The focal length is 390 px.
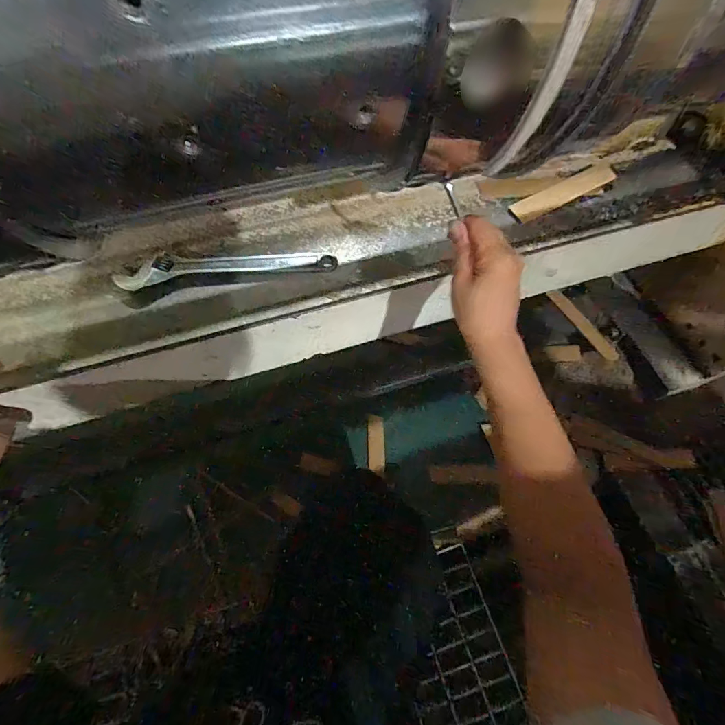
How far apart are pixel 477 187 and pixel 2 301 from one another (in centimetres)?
69.7

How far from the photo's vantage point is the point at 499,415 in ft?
1.155

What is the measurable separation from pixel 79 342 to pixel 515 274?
515 mm

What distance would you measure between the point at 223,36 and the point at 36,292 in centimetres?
48.6

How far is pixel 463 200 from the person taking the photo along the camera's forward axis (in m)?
0.614

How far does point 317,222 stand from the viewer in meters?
0.585

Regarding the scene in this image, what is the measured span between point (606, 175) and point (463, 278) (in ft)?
1.548

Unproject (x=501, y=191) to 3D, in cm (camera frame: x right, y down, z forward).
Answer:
(22.4, -27.5, 62.8)

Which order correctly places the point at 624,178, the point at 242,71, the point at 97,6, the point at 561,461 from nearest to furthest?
the point at 97,6 < the point at 242,71 < the point at 561,461 < the point at 624,178

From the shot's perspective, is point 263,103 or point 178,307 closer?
point 263,103

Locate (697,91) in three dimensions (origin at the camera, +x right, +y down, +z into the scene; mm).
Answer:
(547, -443, 638)

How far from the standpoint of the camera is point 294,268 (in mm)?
547

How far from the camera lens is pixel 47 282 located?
0.517 metres

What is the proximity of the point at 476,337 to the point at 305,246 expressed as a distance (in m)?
0.322

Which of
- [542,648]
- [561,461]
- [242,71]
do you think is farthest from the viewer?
[561,461]

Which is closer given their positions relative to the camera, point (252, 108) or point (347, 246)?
point (252, 108)

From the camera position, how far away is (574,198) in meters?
0.617

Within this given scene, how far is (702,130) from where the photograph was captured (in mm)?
645

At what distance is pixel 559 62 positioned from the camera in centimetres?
21.5

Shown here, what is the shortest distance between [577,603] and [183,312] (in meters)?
0.518

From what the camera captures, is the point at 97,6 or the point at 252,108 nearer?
the point at 97,6

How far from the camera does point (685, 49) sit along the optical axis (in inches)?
24.56

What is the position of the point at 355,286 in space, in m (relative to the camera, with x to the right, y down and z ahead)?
(-0.010, -0.105, 0.540)
